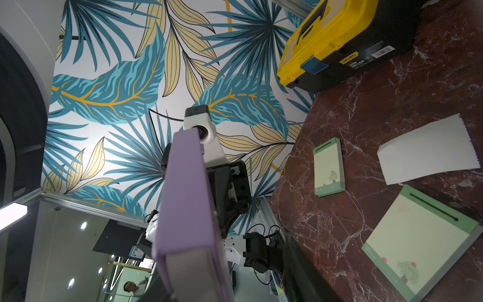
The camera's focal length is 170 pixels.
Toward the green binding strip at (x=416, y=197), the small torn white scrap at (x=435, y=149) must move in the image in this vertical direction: down.
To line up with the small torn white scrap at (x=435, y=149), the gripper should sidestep right.
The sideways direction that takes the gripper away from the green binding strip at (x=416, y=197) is left.
